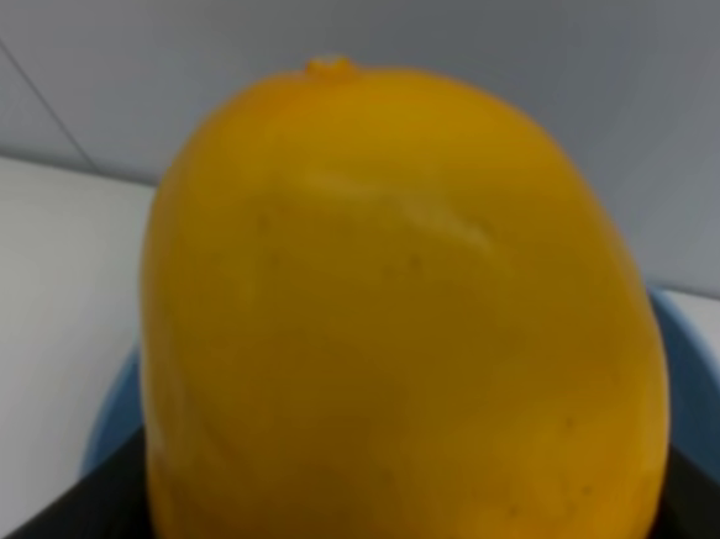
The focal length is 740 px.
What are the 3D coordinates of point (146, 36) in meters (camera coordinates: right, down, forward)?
(-0.075, -0.082, 0.264)

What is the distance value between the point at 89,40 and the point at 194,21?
0.169ft

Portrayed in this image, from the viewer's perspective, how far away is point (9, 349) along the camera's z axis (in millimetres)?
350

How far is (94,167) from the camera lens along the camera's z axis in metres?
0.383

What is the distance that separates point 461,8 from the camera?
213 millimetres

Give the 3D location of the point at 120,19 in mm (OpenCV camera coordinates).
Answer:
(-83, -86, 260)

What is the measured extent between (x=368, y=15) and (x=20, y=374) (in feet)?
0.762

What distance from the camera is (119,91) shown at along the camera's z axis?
30.4 centimetres

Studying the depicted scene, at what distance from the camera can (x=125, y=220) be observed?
1.232 ft

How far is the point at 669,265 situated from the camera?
0.315 metres

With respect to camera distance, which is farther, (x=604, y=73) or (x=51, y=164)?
(x=51, y=164)

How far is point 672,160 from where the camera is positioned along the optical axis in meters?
0.253

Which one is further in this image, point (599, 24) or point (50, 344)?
point (50, 344)

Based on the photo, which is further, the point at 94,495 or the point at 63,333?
the point at 63,333

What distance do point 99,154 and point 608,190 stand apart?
0.237 metres

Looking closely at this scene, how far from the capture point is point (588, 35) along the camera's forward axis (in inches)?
8.25

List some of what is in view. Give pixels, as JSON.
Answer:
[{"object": "mango", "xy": [395, 326]}]

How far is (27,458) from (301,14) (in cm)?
22.0
